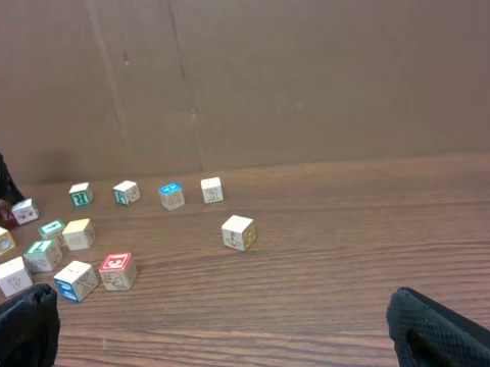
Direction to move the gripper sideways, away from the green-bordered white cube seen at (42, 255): right.
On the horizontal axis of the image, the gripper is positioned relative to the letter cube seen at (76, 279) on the right.
